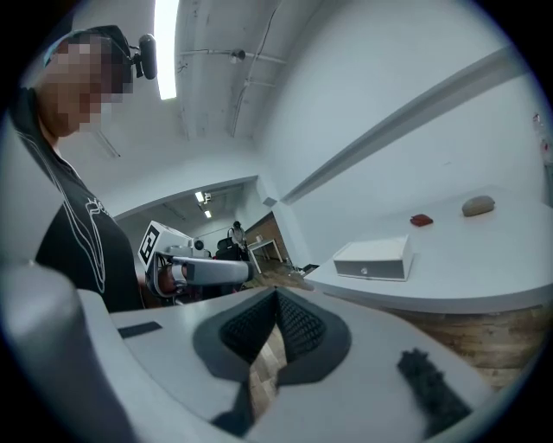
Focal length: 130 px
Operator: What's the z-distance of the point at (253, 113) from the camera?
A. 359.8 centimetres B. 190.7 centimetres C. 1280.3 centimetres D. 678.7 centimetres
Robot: B
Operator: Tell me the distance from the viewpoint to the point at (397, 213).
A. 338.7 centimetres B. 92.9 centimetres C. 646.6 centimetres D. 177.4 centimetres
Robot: B
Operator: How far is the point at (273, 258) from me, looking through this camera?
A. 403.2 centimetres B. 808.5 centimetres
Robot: A
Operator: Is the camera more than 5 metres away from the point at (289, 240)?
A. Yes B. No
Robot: B
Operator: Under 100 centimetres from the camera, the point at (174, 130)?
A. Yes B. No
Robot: B
